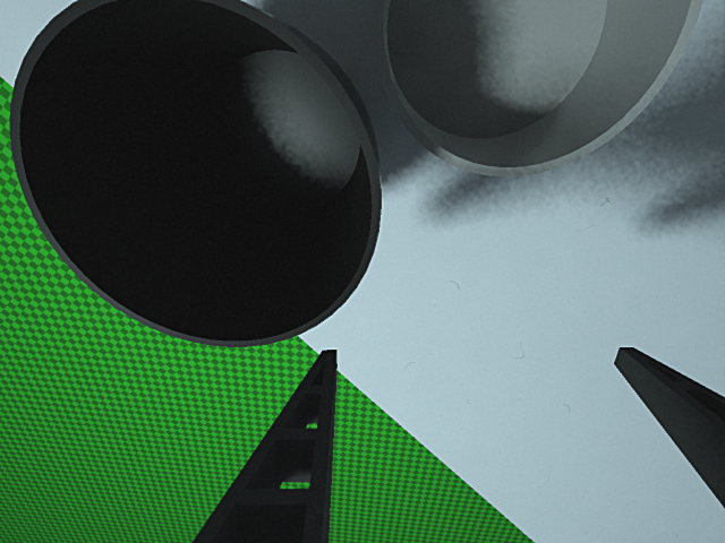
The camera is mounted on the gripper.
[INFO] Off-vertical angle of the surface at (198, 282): 4 deg
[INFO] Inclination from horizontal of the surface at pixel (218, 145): 0 deg
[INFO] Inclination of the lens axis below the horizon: 61 deg
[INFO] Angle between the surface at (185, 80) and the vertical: 9 deg
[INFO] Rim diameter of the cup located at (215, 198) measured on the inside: 8 centimetres
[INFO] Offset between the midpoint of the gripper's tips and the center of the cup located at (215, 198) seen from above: 9 centimetres
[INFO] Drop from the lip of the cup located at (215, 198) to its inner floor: 8 centimetres
